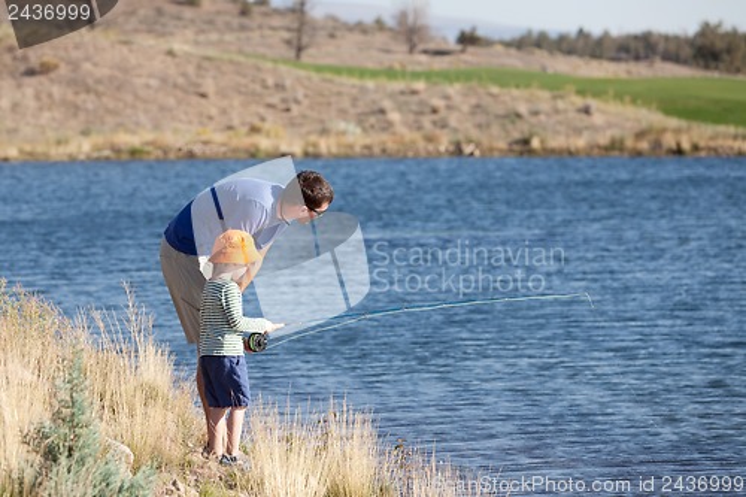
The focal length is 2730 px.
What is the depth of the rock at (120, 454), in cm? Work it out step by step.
Endpoints: (106, 439), (133, 464)
True size ≈ 18.7 cm
Size in pixels = √((133 − 106)² + (464 − 439)²) = 37 px
Depth = focal length × true size / size in pixels = 2730 × 18.7 / 37 = 1379.8 cm
